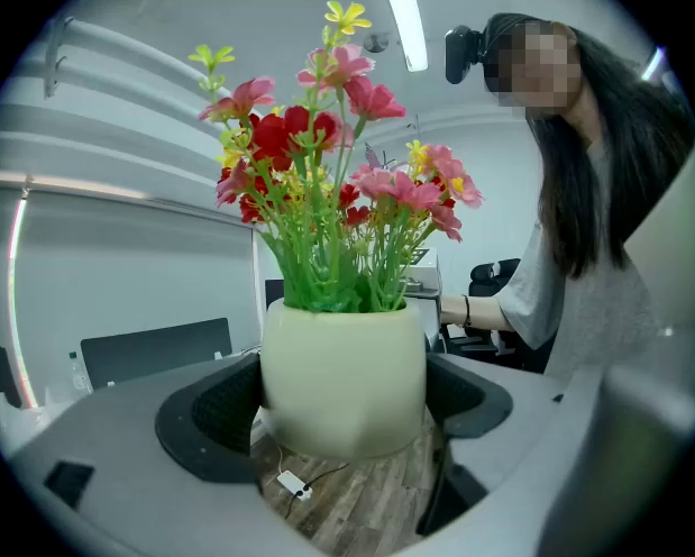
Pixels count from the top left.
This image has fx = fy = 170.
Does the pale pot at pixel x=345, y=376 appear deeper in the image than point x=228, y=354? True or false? false
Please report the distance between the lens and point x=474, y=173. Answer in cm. Depth: 123.5 cm.
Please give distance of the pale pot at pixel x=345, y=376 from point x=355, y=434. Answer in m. Straight line: 0.031 m.
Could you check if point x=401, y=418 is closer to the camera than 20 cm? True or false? true
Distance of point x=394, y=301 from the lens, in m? Its depth is about 0.089 m.
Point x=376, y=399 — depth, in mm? 64 mm from the camera.
